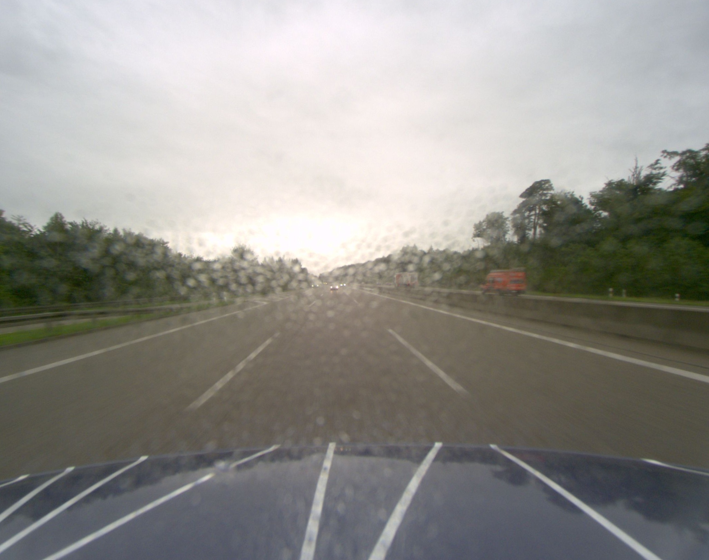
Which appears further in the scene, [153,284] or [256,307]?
[153,284]

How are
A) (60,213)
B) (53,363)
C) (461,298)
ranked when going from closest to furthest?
(53,363)
(461,298)
(60,213)

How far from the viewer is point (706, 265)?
115 feet

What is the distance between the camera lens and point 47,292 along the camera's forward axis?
31.8m

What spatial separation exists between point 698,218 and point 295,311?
6074cm

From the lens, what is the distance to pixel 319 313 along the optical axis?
17.2 metres

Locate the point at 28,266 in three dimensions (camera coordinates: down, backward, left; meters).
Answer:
(-1.44, -30.76, 34.54)

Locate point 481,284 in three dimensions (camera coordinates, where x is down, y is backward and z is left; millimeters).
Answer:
(986, -68164, -26356)

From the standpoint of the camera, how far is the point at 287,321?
554 inches

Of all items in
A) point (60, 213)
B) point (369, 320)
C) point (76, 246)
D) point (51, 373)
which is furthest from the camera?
point (60, 213)

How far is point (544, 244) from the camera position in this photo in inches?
3008

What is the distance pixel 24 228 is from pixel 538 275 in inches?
2315

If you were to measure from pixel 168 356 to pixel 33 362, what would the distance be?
299cm

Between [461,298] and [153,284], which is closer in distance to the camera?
[461,298]

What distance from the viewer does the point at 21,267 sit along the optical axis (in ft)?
102

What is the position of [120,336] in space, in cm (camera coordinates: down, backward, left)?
(195, -1020, 809)

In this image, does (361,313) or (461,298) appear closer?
(361,313)

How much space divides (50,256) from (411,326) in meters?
45.4

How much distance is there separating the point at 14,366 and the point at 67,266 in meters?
43.1

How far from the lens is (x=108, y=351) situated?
7860 mm

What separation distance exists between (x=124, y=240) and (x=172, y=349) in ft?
156

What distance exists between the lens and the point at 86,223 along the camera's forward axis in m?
50.2

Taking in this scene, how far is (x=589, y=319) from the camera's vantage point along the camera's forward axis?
974 cm
